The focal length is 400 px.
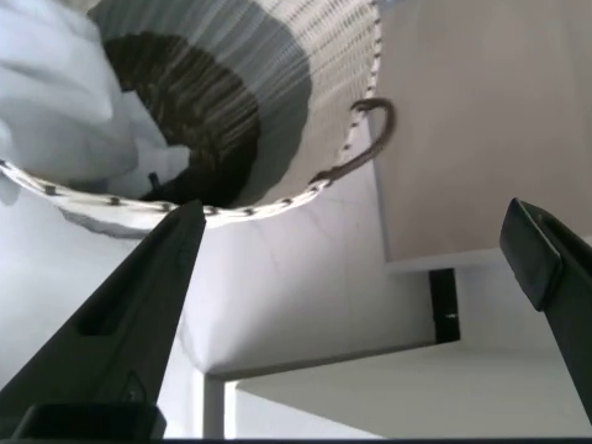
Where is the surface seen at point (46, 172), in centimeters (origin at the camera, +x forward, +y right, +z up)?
(36.7, -22.0, 4.4)

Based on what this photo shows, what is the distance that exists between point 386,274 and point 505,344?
0.36 m

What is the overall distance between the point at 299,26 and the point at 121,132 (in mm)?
369

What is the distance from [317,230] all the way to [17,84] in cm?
74.7

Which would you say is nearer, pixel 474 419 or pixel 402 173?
pixel 474 419

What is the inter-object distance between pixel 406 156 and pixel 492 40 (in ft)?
1.17

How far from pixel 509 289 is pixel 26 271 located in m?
1.07

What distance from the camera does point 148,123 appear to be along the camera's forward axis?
0.79m

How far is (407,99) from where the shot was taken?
3.665ft

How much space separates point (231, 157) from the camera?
2.705 feet

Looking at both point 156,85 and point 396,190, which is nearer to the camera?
point 156,85

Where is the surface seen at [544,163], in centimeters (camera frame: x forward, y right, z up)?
(85.5, 56.1, 13.2)

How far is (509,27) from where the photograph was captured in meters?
0.92

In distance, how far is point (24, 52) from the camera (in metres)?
0.33

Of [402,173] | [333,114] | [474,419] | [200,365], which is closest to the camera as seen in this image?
[474,419]

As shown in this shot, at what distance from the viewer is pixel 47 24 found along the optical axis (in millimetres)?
345

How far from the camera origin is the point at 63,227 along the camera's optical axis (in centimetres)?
69.3

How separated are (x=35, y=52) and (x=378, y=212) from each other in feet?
3.10

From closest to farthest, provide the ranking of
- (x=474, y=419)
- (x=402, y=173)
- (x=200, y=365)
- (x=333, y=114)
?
(x=474, y=419) → (x=333, y=114) → (x=200, y=365) → (x=402, y=173)

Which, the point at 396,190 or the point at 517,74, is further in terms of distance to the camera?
the point at 396,190

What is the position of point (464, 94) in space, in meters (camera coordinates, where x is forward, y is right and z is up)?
(0.997, 0.436, 0.330)

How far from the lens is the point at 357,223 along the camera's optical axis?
1099 mm

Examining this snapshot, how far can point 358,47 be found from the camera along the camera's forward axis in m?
0.58
